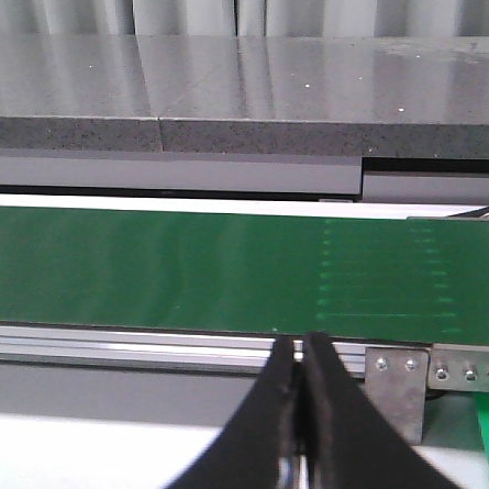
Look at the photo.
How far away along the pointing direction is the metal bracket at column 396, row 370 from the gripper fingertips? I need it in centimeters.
About 14.7 cm along the axis.
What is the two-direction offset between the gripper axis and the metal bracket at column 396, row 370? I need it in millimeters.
You'd move 51 mm right and 103 mm down.
